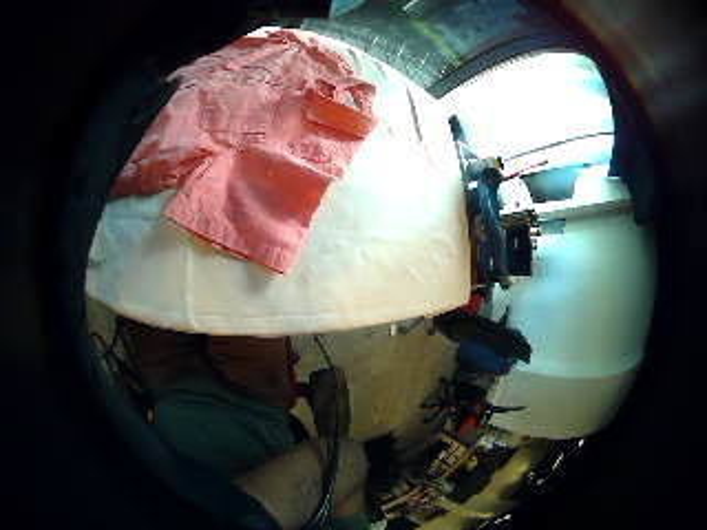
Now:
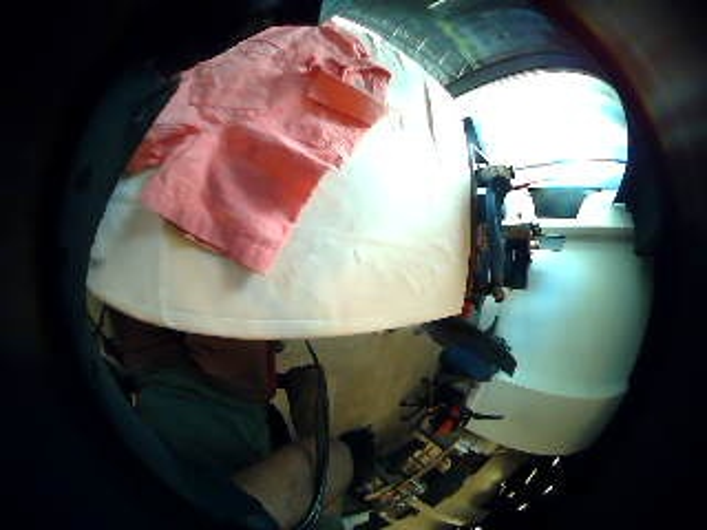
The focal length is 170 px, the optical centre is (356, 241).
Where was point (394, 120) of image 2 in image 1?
[384, 129]
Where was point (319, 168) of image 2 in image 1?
[324, 180]
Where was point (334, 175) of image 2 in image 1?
[338, 184]
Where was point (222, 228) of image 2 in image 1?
[245, 237]
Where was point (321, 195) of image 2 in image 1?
[328, 202]
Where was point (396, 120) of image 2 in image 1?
[386, 129]
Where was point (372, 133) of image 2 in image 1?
[365, 144]
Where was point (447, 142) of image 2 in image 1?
[435, 142]
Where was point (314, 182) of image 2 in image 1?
[321, 192]
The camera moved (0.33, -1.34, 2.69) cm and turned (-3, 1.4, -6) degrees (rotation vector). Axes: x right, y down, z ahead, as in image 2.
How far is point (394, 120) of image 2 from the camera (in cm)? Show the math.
Match in image 1: (384, 129)
Lens distortion: too large to triangulate
Estimated depth ≈ 25.9 cm
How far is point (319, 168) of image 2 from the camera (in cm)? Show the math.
Match in image 1: (324, 180)
Lens distortion: small
Corrected for the turn = (324, 180) rotated by (3, -1.4, 6) degrees = (326, 166)
Shift in x = 326 − 319 = 7 px, too small to triangulate
Estimated depth ≈ 18.3 cm
